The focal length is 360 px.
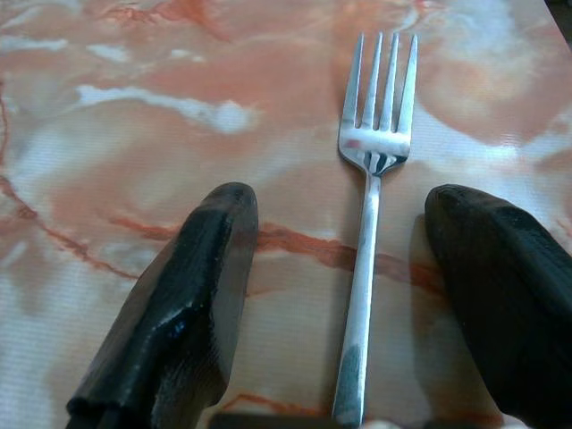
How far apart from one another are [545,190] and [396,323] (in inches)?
2.53

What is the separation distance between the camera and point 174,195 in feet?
0.38

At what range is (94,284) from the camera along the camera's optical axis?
0.10 metres

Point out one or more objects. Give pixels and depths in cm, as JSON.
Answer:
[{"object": "silver fork", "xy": [371, 215], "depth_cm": 10.3}]

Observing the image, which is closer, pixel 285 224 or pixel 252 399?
pixel 252 399

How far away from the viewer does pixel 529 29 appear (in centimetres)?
15.5

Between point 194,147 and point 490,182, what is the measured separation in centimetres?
9.8

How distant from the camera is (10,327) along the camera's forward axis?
0.09 meters

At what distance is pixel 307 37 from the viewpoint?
16.0 centimetres

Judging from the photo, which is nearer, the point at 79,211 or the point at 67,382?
the point at 67,382

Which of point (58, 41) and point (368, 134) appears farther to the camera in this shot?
point (58, 41)

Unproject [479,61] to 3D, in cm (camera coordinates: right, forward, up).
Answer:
(7.8, 14.4, 6.1)

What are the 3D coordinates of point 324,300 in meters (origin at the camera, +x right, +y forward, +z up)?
(0.010, 0.093, -0.023)

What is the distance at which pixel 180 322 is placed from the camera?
5.5 cm

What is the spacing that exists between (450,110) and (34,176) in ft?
0.49

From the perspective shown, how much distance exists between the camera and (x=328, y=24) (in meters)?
0.16

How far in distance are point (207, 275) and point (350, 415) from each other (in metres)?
0.04

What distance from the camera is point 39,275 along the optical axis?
102 millimetres
